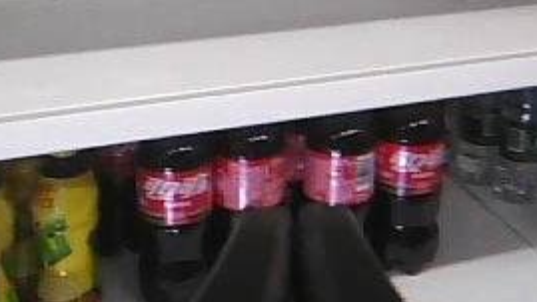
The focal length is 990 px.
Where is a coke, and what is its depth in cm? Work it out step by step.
Location: (176, 167)
Opposite edges: (142, 224), (205, 221)
Size in the image = sqrt((205 - 142)**2 + (224 - 221)**2) = 63 px
True size ~ 6.4 cm
Depth = focal length * true size / size in the image = 990 * 6.4 / 63 = 100.6 cm
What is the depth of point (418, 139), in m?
1.052
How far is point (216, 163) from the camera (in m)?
1.013
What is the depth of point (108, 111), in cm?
78.7
